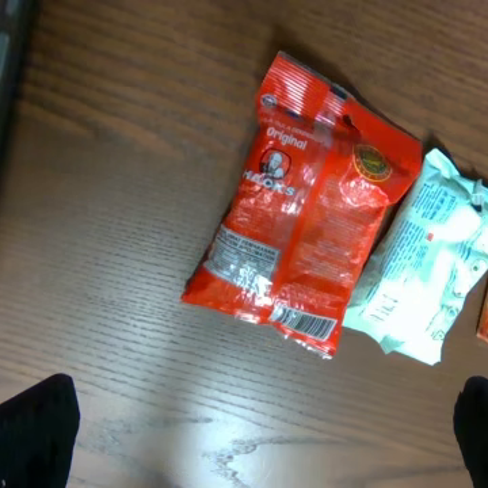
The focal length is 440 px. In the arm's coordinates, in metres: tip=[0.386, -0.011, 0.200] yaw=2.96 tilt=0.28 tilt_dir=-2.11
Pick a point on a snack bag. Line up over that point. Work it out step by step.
Snack bag: at (334, 161)
Spot straight below the gripper: (232, 244)
Offset right in the image ≈ 0.060 m
Offset up in the image ≈ 0.050 m
Image right, in the arm's axes = (cos(yaw), sin(yaw)) = (cos(2.96), sin(2.96)) = (-0.984, 0.181)
Image up, in the arm's axes = (-sin(yaw), cos(yaw)) = (-0.181, -0.984)
Move = offset right × image right + offset up × image up = 0.060 × (-0.984, 0.181) + 0.050 × (-0.181, -0.984) = (-0.068, -0.038) m
New position = tip + move = (0.386, -0.011) + (-0.068, -0.038) = (0.318, -0.049) m
Length of the move = √((-0.068)² + (-0.038)²) = 0.078 m
Lined up to begin with (within 0.02 m)? 0.078 ≥ 0.02, so no
